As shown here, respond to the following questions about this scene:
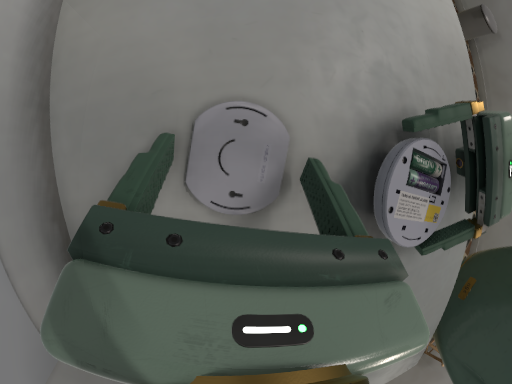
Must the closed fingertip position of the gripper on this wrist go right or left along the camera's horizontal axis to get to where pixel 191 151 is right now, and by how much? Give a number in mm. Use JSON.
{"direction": "left", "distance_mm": 37}

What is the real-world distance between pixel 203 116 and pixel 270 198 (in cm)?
8.0

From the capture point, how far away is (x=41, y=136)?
0.144 metres

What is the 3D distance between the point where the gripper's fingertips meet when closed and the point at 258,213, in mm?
51

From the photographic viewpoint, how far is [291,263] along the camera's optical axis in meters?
0.061

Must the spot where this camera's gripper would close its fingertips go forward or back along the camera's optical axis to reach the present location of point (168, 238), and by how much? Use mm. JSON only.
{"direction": "back", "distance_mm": 93}

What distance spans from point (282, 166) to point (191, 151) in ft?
0.227

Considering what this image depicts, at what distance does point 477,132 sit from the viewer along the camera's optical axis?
13.7 cm

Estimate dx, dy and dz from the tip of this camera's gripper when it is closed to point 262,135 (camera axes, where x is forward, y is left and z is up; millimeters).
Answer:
(13, -15, 18)

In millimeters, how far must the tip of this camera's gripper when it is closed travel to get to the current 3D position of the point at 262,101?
49

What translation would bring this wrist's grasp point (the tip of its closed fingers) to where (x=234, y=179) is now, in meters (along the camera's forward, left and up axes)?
(0.016, 0.006, -0.014)

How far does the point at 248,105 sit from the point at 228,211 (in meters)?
0.081

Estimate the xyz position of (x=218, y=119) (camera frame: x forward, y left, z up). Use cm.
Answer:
(15.6, 2.7, 5.2)

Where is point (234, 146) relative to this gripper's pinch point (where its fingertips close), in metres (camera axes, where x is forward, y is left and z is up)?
(0.011, 0.006, 0.010)

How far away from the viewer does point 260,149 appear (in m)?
0.165

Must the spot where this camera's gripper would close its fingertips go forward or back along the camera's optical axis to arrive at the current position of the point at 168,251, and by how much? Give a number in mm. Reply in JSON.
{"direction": "back", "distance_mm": 96}

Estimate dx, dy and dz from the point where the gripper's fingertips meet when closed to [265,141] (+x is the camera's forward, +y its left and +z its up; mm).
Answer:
(14, -17, 14)

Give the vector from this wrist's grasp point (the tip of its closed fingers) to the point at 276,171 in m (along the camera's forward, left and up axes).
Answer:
(0.020, -0.026, -0.008)

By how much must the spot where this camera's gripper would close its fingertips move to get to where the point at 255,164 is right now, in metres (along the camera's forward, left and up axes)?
(0.016, -0.010, -0.003)

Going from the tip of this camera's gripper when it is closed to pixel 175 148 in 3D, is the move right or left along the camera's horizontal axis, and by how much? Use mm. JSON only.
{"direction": "left", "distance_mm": 50}
